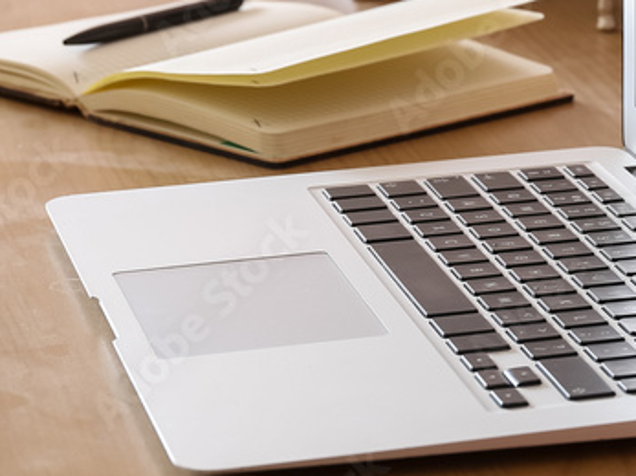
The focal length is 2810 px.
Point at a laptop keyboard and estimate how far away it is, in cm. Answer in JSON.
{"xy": [561, 286], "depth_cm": 89.0}
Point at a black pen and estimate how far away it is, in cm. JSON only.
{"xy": [158, 21], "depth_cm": 115.4}
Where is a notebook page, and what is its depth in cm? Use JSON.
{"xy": [338, 41], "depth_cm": 107.3}
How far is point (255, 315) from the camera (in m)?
0.86
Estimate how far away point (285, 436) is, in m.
0.79
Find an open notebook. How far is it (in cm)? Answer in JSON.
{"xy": [272, 75], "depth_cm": 103.6}
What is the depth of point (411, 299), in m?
0.88
